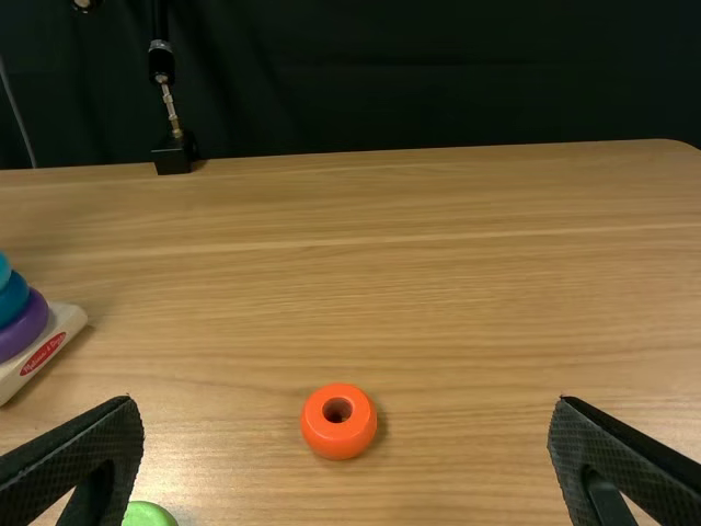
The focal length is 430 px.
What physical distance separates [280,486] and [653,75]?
2.415 feet

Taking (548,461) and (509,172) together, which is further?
(509,172)

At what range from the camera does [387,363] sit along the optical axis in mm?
293

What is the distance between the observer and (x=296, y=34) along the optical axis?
0.620 metres

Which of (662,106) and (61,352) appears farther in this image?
(662,106)

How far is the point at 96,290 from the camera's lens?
0.374 meters

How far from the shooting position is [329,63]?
639mm

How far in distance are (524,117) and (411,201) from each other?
31.6cm

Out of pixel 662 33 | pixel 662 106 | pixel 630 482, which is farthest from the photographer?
pixel 662 106

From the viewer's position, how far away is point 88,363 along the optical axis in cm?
30.6

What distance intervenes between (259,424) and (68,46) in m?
0.668

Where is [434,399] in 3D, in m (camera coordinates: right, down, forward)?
(0.057, 0.085, 0.268)

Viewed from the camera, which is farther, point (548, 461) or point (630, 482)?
point (548, 461)

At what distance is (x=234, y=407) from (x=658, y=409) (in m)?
0.260

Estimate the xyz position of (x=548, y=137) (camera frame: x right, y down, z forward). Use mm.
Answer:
(327, -204, 674)

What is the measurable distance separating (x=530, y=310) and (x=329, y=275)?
0.167m

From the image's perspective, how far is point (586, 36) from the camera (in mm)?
593

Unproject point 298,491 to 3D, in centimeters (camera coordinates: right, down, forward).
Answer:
(-2.4, 12.1, 22.5)

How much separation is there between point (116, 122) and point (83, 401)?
559 mm

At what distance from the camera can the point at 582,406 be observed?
0.274 feet

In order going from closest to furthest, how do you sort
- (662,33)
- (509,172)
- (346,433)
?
1. (346,433)
2. (509,172)
3. (662,33)

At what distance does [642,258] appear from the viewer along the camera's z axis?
14.75 inches

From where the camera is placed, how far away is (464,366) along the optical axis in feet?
0.944
